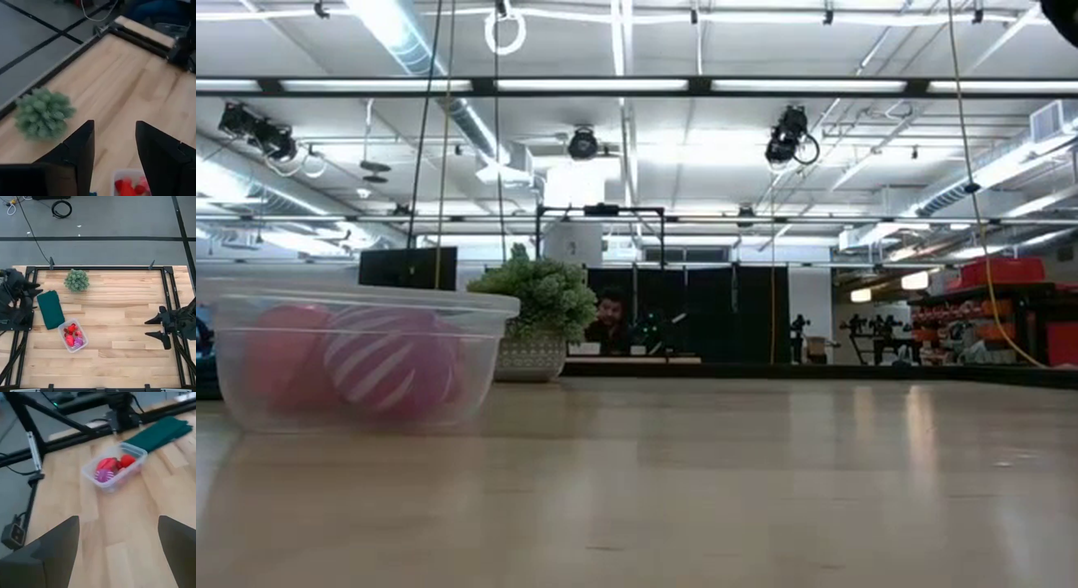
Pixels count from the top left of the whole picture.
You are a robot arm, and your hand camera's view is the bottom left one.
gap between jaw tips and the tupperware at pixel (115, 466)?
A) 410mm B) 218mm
A
